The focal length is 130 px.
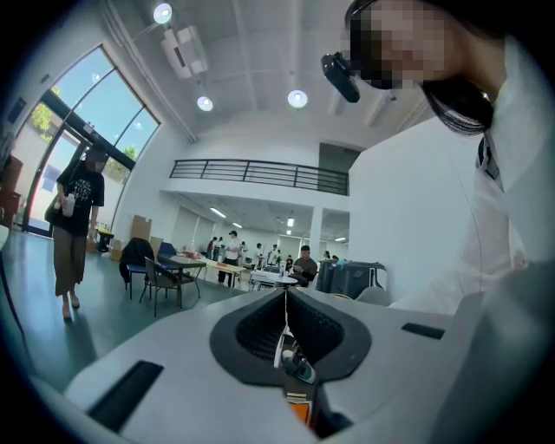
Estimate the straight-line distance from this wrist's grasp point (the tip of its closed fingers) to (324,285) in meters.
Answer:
2.490

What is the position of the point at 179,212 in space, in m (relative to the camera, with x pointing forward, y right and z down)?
(4.727, -4.355, -0.427)

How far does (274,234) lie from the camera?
7082 millimetres

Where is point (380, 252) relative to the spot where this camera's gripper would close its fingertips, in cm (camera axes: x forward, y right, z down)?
(184.9, 170.9, 48.5)

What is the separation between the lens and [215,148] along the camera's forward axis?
4.186 m

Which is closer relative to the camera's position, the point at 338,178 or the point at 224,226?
the point at 338,178

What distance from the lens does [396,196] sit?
1.720 m

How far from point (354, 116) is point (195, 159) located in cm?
632.9

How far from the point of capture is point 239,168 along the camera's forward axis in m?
3.942

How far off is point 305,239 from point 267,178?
4.227 metres

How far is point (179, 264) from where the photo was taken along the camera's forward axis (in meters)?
1.573

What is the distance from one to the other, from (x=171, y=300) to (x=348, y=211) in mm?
4334

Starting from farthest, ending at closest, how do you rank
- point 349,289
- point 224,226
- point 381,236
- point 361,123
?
point 224,226
point 361,123
point 381,236
point 349,289

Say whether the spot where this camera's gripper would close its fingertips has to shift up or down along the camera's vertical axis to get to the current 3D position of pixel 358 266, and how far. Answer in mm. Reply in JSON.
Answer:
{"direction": "down", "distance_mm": 525}

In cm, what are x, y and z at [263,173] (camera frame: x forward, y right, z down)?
(388.9, -58.0, -149.0)

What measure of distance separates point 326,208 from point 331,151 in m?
3.309

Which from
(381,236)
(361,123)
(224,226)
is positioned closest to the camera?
(381,236)

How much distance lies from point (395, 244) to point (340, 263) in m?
0.962

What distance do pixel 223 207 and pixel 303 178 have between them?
11.402 feet

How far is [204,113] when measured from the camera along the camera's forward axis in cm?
402.1

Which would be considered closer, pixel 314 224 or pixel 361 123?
pixel 314 224

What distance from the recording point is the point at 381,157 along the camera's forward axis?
7.034ft

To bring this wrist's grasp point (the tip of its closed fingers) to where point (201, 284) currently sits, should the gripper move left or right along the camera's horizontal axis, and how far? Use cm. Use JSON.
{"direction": "left", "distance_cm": 202.3}

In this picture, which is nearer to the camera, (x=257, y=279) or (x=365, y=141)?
(x=257, y=279)

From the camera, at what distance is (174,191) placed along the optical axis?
3.521 m

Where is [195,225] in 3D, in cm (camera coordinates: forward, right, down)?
(590.9, -434.3, 19.3)

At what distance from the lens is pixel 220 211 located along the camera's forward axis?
5.468m
